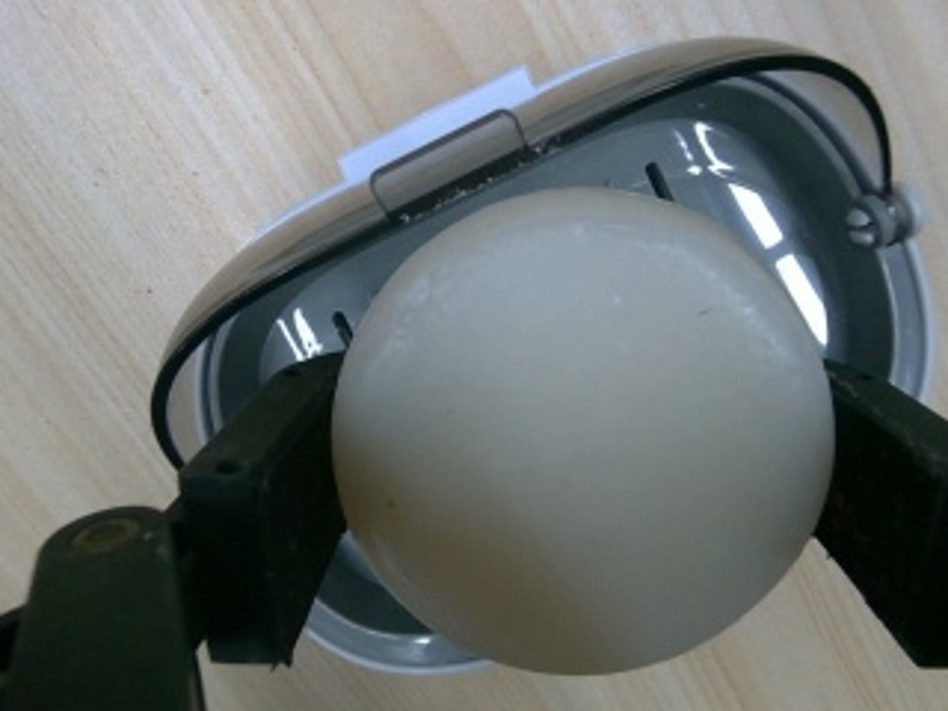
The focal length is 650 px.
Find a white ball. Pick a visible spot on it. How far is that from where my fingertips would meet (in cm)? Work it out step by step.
Where the fingertips would meet: pixel (564, 404), depth: about 11.2 cm
White ball: pixel (582, 416), depth: about 7.5 cm
Ahead = object depth - fingertip depth = 7.5 - 11.2 = -3.7 cm
Right of the fingertips: about -0.1 cm
Down from the fingertips: about -0.1 cm
Total distance = sqrt(ahead^2 + right^2 + down^2) = sqrt((-3.7)^2 + (-0.1)^2 + (-0.1)^2) = 3.7 cm
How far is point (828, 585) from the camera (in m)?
0.174
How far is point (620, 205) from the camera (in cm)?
7.6
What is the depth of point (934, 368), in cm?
15.8
